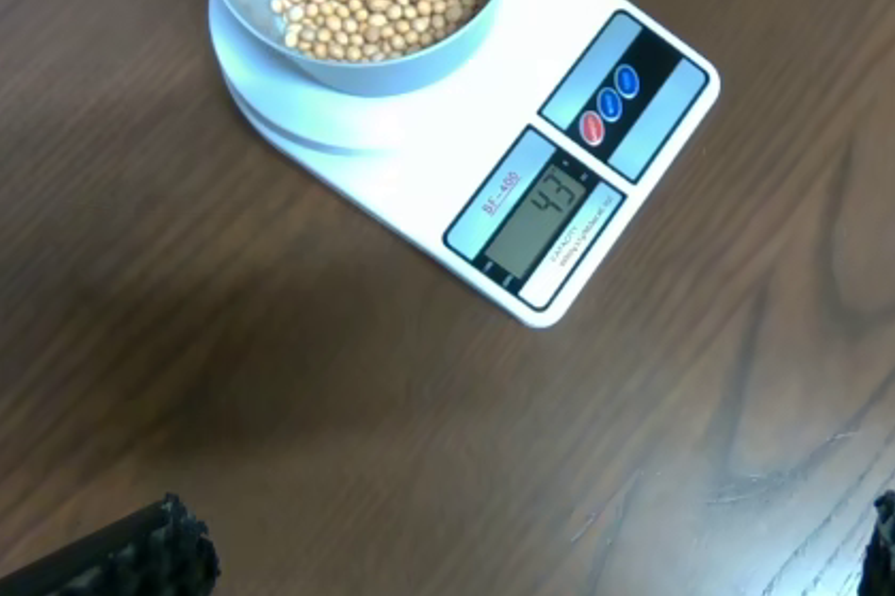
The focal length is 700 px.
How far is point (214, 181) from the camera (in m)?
0.323
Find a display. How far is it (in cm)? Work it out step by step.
Position in the image: (552, 199)
Endpoints: (503, 265), (569, 177)
Size in pixels = sqrt((569 - 503)^2 + (265 - 177)^2) = 110 px
Actual size: about 5.0 cm
Distance from the camera = focal length * actual size / size in pixels = 700 * 5.0 / 110 = 31.8 cm
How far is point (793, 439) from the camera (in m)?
0.307
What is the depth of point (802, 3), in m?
0.352
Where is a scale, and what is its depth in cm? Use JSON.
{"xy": [506, 160], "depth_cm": 30.7}
